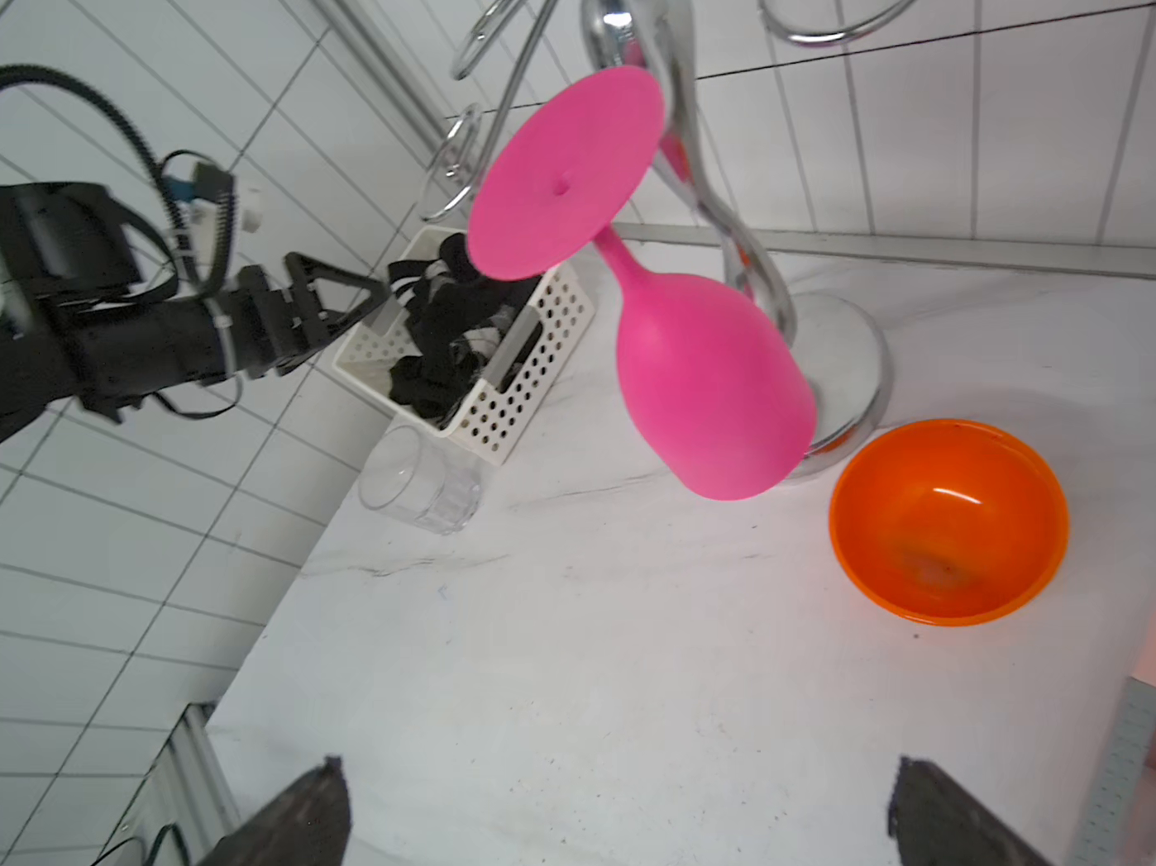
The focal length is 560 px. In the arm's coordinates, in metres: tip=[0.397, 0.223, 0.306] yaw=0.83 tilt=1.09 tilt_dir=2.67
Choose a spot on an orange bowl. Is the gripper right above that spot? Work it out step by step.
Orange bowl: pixel (949, 506)
Going straight down, the gripper lands at: (848, 839)
Gap right in the image ≈ 0.095 m
Gap up in the image ≈ 0.160 m
Image right, in the arm's axes = (cos(yaw), sin(yaw)) = (cos(0.83), sin(0.83)) = (0.675, 0.738)
Image up, in the arm's axes = (-sin(yaw), cos(yaw)) = (-0.738, 0.675)
Move = gap right × image right + gap up × image up = 0.095 × (0.675, 0.738) + 0.160 × (-0.738, 0.675) = (-0.054, 0.178) m
Goal = tip + move = (0.397, 0.223) + (-0.054, 0.178) = (0.343, 0.401) m
Distance to move = √((-0.054)² + 0.178²) = 0.186 m
Lined up (within 0.02 m)? 0.186 ≥ 0.02, so no
